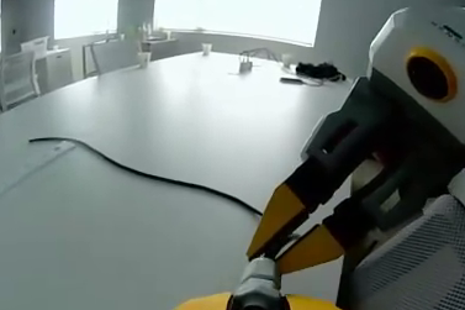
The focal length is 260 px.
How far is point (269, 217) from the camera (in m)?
0.151
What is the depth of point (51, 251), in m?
0.258
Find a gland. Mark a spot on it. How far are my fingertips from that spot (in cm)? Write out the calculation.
Where the fingertips would meet: at (265, 300), depth ≈ 11.6 cm
Gland: at (255, 282), depth ≈ 11.4 cm
Ahead = object depth - fingertip depth = 11.4 - 11.6 = -0.2 cm
Right of the fingertips ≈ -0.4 cm
Down from the fingertips ≈ -1.1 cm
Total distance = √(ahead² + right² + down²) = √((-0.2)² + (-0.4)² + (-1.1)²) = 1.2 cm
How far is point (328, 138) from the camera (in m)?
0.152
